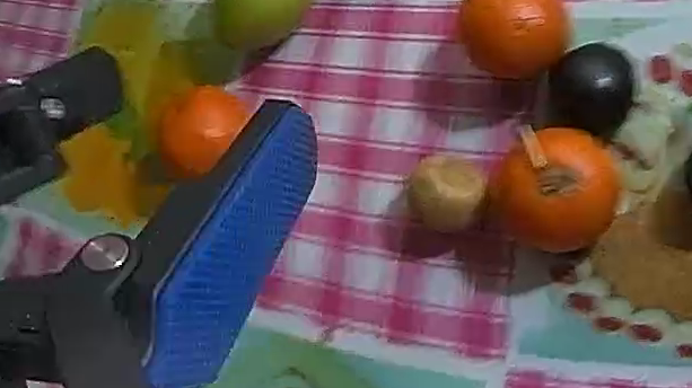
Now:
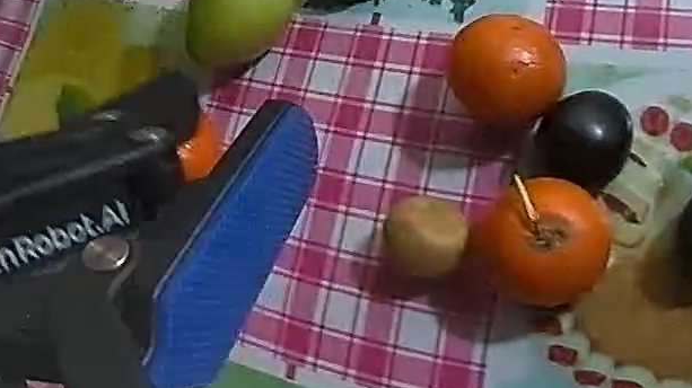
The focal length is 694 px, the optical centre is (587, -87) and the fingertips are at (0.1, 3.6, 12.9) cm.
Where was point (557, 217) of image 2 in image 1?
[566, 165]
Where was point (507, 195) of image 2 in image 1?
[515, 147]
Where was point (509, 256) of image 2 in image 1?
[522, 206]
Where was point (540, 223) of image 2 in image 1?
[546, 171]
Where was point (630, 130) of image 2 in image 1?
[636, 79]
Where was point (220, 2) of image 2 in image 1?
out of view
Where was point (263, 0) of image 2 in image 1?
out of view
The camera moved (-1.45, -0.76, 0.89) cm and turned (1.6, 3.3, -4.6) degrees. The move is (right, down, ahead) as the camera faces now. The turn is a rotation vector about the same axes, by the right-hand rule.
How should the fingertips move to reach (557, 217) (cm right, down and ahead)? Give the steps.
Match in image 1: (566, 165)
Lens distortion: significant, but it mostly cancels in the depth
Without the rotation = (566, 165) rotated by (-1.6, -3.3, 4.6) degrees = (504, 184)
Disparity in x = 504 - 557 = -53 px
Pixels from centre = 504 - 587 = -83 px
Depth = (focal length * move right - pixels from centre * move ahead) / disparity = (694 * (-1.45) - (-83) * 0.89) / (-53) = (-1006.3 - (-73.87)) / (-53) = -932.43 / (-53) = 17.6 cm
Right of the camera ~ -0.8 cm
Down from the camera ~ 8.3 cm
Offset = (right, down, depth) - fingertips = (-0.8, 8.3, 17.6) - (0.1, 3.6, 12.9) = (-0.9, 4.7, 4.7) cm
Between the fingers? no
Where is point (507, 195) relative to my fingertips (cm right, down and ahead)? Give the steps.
Match in image 1: (515, 147)
Lens distortion: significant, but it mostly cancels in the depth
Without the rotation = (515, 147) rotated by (-1.6, -3.3, 4.6) degrees = (454, 163)
Disparity in x = 454 - 507 = -53 px
Pixels from centre = 454 - 587 = -133 px
Depth = (focal length * move right - pixels from centre * move ahead) / disparity = (694 * (-1.45) - (-133) * 0.89) / (-53) = (-1006.3 - (-118.37)) / (-53) = -887.93 / (-53) = 16.8 cm
Right of the camera ~ -2.1 cm
Down from the camera ~ 7.3 cm
Offset = (right, down, depth) - fingertips = (-2.1, 7.3, 16.8) - (0.1, 3.6, 12.9) = (-2.2, 3.7, 3.9) cm
Between the fingers? no
